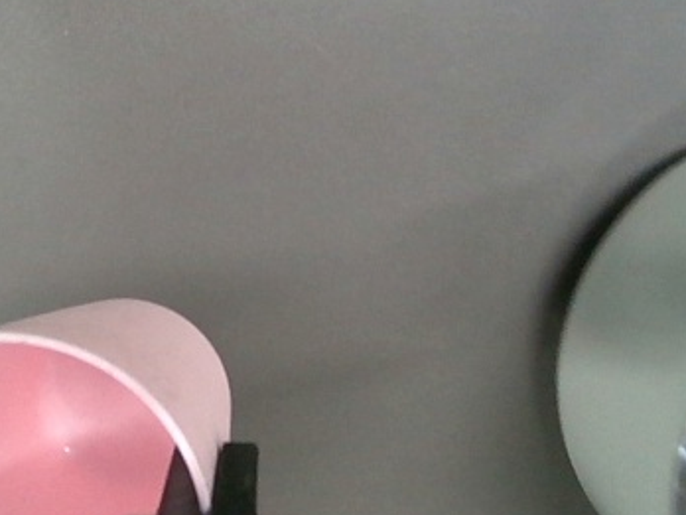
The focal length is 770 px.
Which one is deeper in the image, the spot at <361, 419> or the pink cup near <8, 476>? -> The spot at <361, 419> lies farther out.
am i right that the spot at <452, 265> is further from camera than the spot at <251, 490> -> Yes.
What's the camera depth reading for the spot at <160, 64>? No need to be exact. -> 35 cm or so.
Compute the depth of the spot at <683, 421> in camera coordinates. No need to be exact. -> It's about 29 cm away.
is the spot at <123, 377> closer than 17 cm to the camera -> Yes.
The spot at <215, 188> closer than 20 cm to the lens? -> No.
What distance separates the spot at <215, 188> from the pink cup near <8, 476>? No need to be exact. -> My estimate is 20 cm.
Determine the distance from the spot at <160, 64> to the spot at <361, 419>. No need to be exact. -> I'd say 21 cm.
